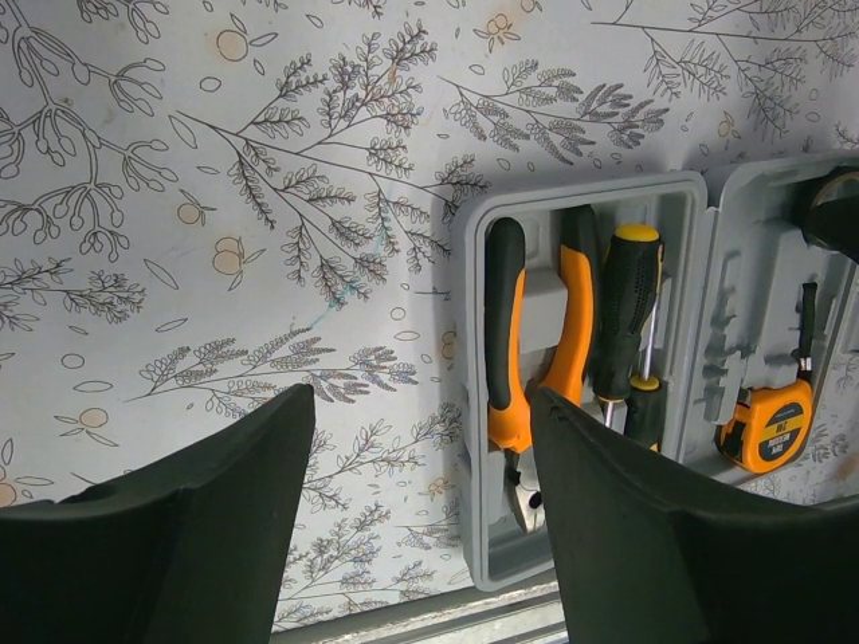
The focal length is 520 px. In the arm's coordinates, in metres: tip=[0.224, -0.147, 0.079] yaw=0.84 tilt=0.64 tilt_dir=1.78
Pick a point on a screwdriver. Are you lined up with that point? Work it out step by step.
Screwdriver: pixel (634, 262)
Where the gripper would land if lowered vertically: (351, 316)
Gap right in the image ≈ 0.112 m
Gap up in the image ≈ 0.019 m
Image right, in the arm's axes = (cos(yaw), sin(yaw)) = (cos(0.84), sin(0.84)) = (0.667, 0.745)
Image up, in the arm's axes = (-sin(yaw), cos(yaw)) = (-0.745, 0.667)
Move = gap right × image right + gap up × image up = 0.112 × (0.667, 0.745) + 0.019 × (-0.745, 0.667) = (0.061, 0.096) m
New position = tip + move = (0.224, -0.147) + (0.061, 0.096) = (0.285, -0.051) m
Distance to move = √(0.061² + 0.096²) = 0.114 m
Lined up (within 0.02 m)? 0.114 ≥ 0.02, so no
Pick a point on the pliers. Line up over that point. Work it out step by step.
Pliers: pixel (505, 240)
Where the gripper would land if lowered vertically: (351, 316)
Gap right in the image ≈ 0.055 m
Gap up in the image ≈ 0.030 m
Image right, in the arm's axes = (cos(yaw), sin(yaw)) = (cos(0.84), sin(0.84)) = (0.667, 0.745)
Image up, in the arm's axes = (-sin(yaw), cos(yaw)) = (-0.745, 0.667)
Move = gap right × image right + gap up × image up = 0.055 × (0.667, 0.745) + 0.030 × (-0.745, 0.667) = (0.014, 0.061) m
New position = tip + move = (0.224, -0.147) + (0.014, 0.061) = (0.238, -0.086) m
Distance to move = √(0.014² + 0.061²) = 0.063 m
Already lined up (within 0.02 m)? 0.063 ≥ 0.02, so no
